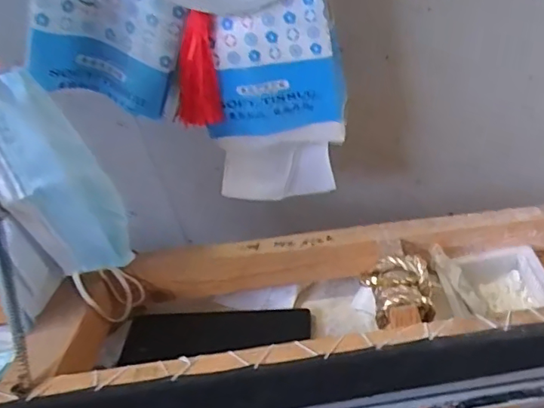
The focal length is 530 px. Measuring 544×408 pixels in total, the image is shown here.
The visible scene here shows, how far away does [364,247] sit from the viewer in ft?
1.634

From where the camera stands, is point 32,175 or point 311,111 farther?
point 311,111

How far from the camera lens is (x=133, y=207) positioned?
0.682 metres

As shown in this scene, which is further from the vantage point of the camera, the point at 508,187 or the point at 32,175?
the point at 508,187

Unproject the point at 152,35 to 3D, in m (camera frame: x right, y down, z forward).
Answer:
(-0.088, -0.135, 0.487)

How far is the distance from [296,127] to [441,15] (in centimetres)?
20.4

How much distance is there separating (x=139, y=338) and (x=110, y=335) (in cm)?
2.6

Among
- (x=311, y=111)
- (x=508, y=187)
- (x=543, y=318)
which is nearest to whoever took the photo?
(x=543, y=318)

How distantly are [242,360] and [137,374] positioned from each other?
0.234 ft

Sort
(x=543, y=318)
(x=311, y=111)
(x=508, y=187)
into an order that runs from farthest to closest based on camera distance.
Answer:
(x=508, y=187) > (x=311, y=111) > (x=543, y=318)

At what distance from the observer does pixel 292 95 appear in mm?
498

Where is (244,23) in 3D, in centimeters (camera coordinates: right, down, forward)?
(-1.7, -14.8, 47.4)

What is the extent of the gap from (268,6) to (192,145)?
0.793 feet

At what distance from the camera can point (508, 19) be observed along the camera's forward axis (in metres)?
0.549

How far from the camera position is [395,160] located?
2.165 feet

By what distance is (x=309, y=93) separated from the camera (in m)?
0.498

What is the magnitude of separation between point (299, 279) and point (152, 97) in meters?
0.208

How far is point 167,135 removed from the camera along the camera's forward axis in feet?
2.141

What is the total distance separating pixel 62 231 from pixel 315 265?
208mm

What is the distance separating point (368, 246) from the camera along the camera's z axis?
0.497 metres

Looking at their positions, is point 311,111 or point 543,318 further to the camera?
point 311,111

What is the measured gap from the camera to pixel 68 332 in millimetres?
461

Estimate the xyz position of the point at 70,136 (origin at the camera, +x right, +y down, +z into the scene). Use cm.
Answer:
(-13.5, -4.6, 43.8)
